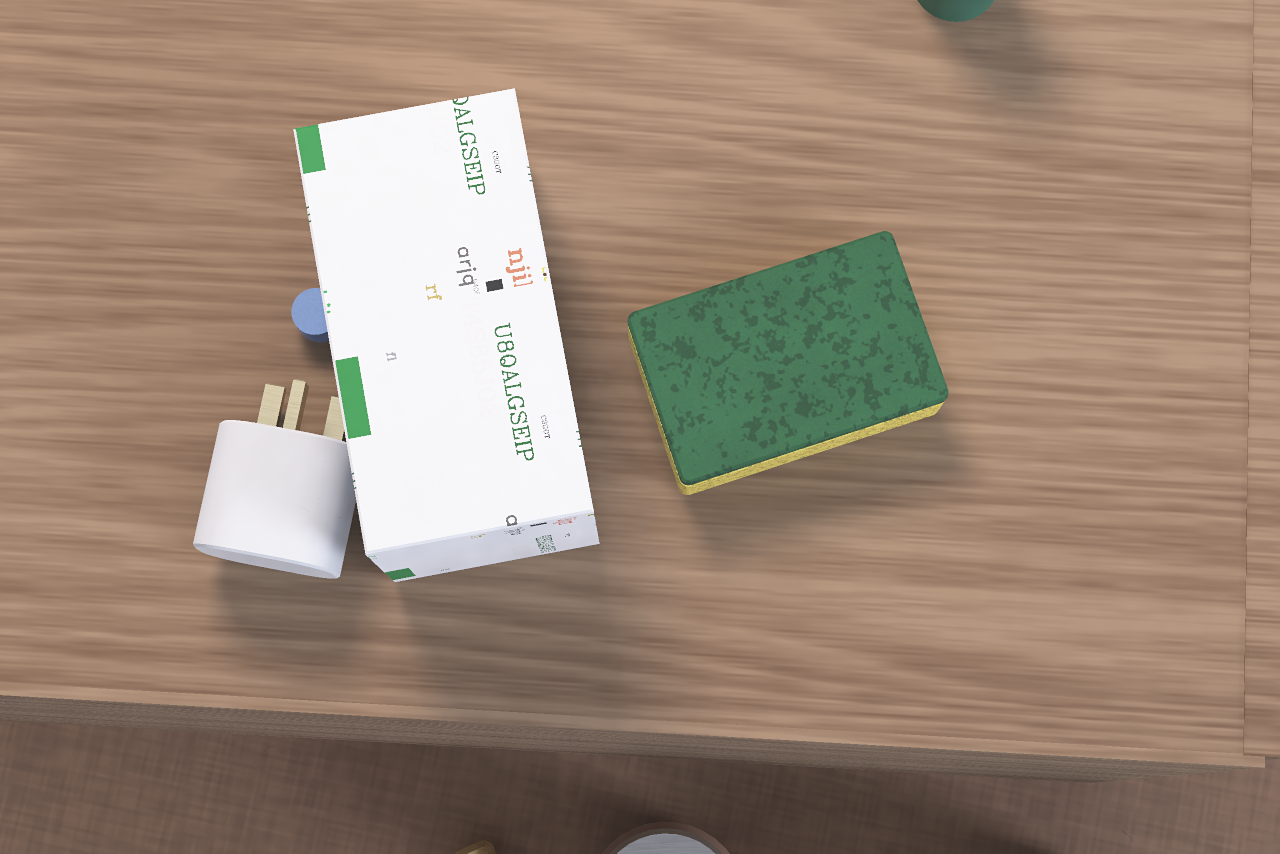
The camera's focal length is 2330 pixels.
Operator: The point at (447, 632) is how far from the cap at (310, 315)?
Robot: 4.4 in.
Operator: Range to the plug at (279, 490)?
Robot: 28.6 in.
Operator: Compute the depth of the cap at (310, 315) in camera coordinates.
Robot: 30.1 in.
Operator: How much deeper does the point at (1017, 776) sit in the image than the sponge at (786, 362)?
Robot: 10.6 in.
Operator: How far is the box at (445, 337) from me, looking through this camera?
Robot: 27.3 in.
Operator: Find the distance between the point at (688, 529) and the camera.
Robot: 30.1 in.
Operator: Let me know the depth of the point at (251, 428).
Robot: 28.7 in.
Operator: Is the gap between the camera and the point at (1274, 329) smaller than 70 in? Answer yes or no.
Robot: Yes.
